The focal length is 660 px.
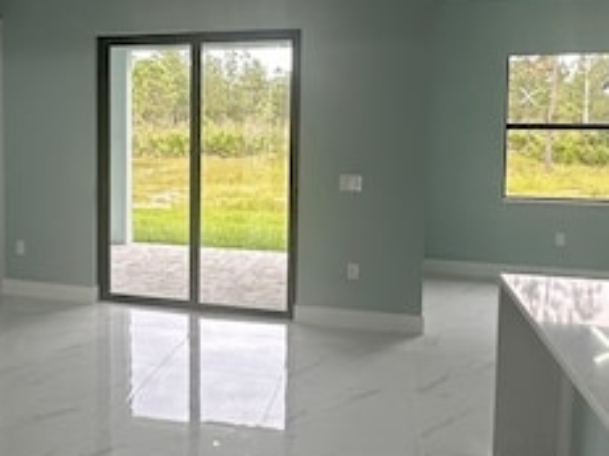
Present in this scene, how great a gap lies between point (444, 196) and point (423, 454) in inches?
153

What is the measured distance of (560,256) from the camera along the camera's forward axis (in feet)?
22.4

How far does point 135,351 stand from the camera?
4.17 m

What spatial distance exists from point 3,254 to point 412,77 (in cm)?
346

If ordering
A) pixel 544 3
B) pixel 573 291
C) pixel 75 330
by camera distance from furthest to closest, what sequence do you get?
pixel 544 3
pixel 75 330
pixel 573 291

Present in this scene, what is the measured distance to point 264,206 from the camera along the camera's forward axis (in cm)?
508

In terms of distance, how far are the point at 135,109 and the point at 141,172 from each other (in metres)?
0.51

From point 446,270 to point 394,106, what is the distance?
2631mm

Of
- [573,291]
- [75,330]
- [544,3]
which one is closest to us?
[573,291]

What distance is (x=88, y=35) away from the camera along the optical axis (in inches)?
190

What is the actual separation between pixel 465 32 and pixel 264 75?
251cm

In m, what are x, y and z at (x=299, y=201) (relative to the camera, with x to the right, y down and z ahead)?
(-0.08, -0.21, 4.89)

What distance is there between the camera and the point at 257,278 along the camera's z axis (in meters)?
5.34

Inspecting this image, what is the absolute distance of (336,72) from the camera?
185 inches

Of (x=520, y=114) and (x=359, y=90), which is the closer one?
(x=359, y=90)

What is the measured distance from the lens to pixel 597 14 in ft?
20.8

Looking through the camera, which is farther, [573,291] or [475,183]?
[475,183]

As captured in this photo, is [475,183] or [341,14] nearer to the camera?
[341,14]

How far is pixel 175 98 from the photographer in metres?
4.96

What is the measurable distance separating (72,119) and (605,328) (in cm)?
396

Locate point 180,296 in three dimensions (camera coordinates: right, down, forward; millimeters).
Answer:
(-1007, 527, 5208)

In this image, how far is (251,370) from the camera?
13.2 ft

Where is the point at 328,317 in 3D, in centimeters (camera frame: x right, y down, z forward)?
(12, 62, 498)
